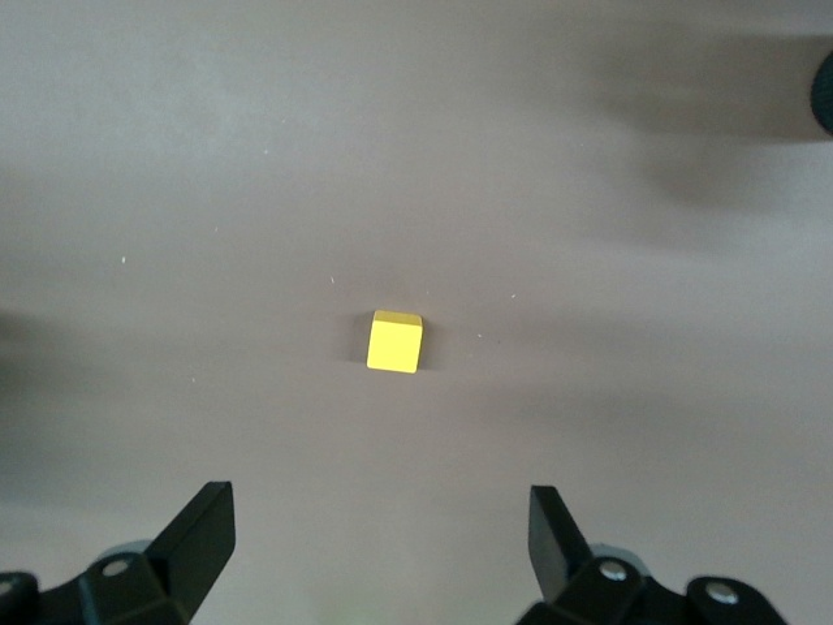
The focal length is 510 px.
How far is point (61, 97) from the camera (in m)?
0.492
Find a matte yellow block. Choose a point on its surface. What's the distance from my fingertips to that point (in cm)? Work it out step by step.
Where the fingertips would meet: pixel (386, 497), depth ~ 16.4 cm
Matte yellow block: pixel (397, 331), depth ~ 49.7 cm
Forward = object depth - fingertip depth = 49.7 - 16.4 = 33.3 cm
Right of the fingertips ~ -1.1 cm
Down from the fingertips ~ -4.3 cm
Straight-line distance = sqrt(forward**2 + right**2 + down**2) = sqrt(33.3**2 + (-1.1)**2 + (-4.3)**2) = 33.6 cm
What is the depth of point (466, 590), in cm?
62.8
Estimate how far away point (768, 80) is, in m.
0.488
